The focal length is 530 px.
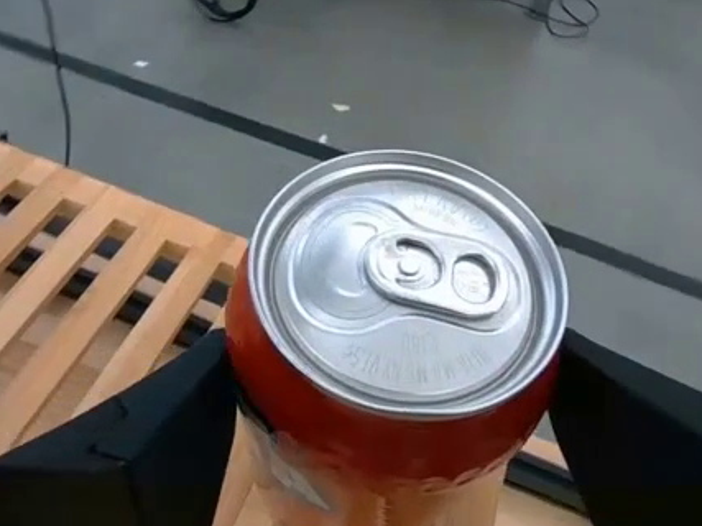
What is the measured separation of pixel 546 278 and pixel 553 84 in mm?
2280

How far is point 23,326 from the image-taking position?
0.678 feet

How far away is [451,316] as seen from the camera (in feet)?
0.285

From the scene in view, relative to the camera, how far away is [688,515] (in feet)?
0.219

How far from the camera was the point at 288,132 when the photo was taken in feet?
5.767

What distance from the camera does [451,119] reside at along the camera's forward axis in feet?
6.286

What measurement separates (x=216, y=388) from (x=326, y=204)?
0.037 meters

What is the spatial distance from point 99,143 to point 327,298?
5.808 ft

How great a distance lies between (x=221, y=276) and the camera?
8.99 inches

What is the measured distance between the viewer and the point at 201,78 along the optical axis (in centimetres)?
186.3

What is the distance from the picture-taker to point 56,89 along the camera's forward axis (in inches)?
68.88

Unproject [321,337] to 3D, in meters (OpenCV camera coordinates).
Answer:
(-0.005, 0.012, 0.083)

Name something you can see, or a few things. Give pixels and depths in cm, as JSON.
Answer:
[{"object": "orange can", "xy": [393, 288], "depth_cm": 8.6}]

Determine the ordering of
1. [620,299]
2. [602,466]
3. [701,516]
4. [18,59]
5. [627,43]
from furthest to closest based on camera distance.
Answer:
[627,43]
[18,59]
[620,299]
[602,466]
[701,516]

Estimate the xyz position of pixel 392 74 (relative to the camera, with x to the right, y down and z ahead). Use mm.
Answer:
(156, -718, 2019)

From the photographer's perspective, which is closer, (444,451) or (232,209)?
(444,451)

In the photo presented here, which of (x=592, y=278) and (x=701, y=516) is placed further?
(x=592, y=278)

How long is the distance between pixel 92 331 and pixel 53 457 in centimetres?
16.4
